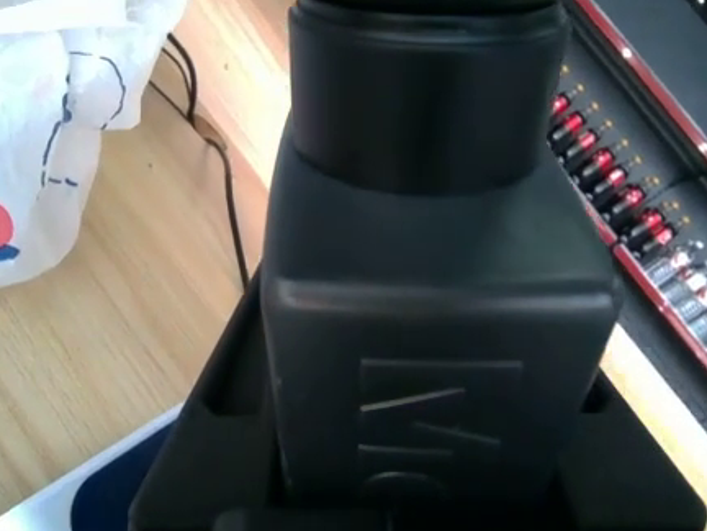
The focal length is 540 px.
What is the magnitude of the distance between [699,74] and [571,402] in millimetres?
2326

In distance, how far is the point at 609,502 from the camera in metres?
0.068

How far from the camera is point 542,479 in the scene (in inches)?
2.74

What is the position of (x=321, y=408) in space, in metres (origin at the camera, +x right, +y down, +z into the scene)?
(-0.004, 0.017, 0.062)

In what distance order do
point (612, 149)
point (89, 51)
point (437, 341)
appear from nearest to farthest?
1. point (437, 341)
2. point (89, 51)
3. point (612, 149)

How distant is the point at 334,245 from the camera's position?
0.191ft

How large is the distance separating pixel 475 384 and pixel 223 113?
0.517 meters

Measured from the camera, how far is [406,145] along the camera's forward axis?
0.061 meters

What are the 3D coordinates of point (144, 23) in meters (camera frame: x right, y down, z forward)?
(-0.093, -0.107, 0.238)

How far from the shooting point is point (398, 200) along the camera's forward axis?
0.064m

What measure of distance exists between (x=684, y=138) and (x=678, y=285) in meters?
0.547

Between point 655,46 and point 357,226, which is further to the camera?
point 655,46

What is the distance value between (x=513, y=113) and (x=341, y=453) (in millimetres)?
45

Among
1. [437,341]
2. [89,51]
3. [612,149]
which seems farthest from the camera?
[612,149]

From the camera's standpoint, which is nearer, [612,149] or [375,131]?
[375,131]

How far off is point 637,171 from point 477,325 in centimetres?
195.2

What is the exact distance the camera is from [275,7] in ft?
1.640

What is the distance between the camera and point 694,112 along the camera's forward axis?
1866 mm

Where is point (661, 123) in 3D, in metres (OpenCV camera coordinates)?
(1.071, -0.490, 1.858)

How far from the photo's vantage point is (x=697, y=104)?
1882 mm

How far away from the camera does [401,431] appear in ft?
0.210
